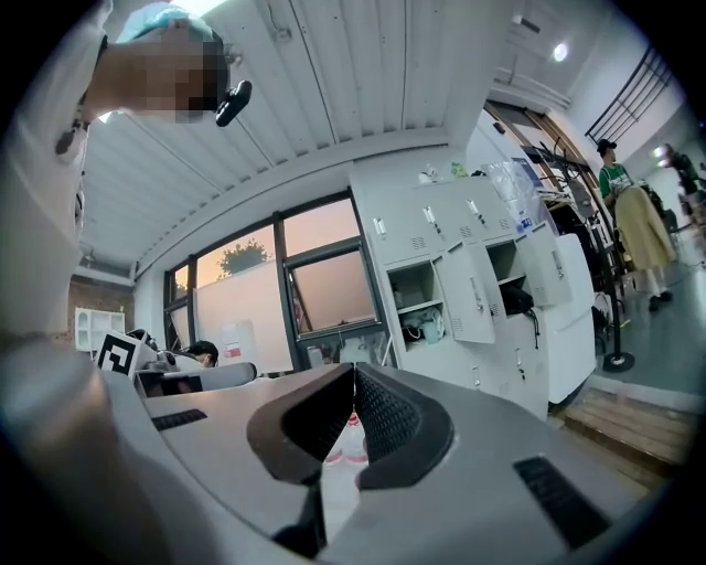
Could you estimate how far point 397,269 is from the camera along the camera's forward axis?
0.843 metres

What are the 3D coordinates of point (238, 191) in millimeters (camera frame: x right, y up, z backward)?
(-1335, 1051, -1587)

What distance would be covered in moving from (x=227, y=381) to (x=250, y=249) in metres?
2.160

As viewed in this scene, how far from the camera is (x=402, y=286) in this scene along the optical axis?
1.196 meters

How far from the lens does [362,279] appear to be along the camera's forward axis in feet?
5.488

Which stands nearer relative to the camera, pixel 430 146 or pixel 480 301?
pixel 480 301

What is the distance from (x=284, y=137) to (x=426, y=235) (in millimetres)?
1613

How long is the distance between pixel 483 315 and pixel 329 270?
1.424 metres

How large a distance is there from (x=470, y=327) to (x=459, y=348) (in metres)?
0.181

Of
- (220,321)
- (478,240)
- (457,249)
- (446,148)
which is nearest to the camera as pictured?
(457,249)

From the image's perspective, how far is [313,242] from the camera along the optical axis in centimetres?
180.5

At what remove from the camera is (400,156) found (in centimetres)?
149.3

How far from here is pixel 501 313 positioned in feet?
2.298

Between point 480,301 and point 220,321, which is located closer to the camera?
point 480,301

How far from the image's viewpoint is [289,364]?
1.523 meters

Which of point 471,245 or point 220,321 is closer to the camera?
point 471,245

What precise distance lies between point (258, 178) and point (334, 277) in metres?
1.435

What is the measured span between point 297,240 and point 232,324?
115.6 cm

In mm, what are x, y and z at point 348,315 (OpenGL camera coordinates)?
(-51, -341, -1659)

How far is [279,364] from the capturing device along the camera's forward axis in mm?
1541

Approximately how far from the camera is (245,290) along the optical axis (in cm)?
177.2

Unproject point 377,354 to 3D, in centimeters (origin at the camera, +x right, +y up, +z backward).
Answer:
(23.2, -69.1, -148.4)

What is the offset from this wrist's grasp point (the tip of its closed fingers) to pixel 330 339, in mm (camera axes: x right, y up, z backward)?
(-205, -489, -1395)

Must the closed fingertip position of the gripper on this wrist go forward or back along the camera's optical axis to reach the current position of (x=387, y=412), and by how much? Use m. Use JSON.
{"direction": "back", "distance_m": 0.033}

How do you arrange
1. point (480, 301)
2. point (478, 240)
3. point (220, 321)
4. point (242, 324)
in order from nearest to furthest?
1. point (480, 301)
2. point (478, 240)
3. point (242, 324)
4. point (220, 321)

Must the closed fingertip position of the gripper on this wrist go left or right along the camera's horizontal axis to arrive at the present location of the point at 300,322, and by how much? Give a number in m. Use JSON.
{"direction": "left", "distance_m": 0.528}

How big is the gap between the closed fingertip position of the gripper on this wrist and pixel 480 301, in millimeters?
655
